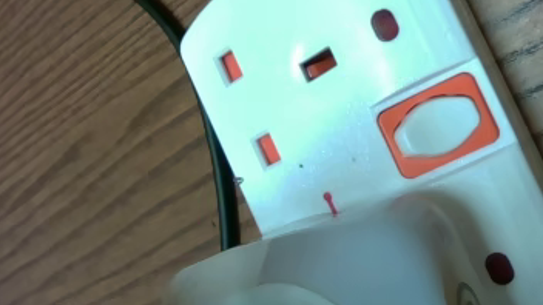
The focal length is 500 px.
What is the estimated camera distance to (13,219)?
240 millimetres

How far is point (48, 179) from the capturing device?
22.0 cm

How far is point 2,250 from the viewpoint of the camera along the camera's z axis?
0.820ft

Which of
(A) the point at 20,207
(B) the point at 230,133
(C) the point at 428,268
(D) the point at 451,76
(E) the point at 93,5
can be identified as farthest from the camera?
(A) the point at 20,207

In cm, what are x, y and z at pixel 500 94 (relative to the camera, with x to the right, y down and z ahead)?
(4.8, -1.2, 10.0)

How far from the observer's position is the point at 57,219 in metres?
0.22

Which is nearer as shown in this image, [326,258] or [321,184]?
[326,258]

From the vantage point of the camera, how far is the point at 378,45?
0.10 m

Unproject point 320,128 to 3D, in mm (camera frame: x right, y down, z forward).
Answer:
(11, -5, 112)

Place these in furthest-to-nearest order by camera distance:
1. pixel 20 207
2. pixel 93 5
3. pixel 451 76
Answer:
pixel 20 207
pixel 93 5
pixel 451 76

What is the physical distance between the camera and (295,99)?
114 mm

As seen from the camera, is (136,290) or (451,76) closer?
(451,76)

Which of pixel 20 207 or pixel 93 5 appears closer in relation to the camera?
pixel 93 5

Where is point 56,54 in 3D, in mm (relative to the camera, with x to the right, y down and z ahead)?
(-80, -37, 203)

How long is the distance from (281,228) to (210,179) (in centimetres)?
5.4

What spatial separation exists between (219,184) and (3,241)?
139mm

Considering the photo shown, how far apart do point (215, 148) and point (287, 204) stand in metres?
0.05

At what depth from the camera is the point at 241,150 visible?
0.13 m

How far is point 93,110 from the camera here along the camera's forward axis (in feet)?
0.64

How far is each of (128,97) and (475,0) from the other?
0.401 feet

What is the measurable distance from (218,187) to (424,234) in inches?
3.67

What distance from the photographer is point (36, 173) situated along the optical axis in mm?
224

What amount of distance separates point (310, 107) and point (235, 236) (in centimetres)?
6.8
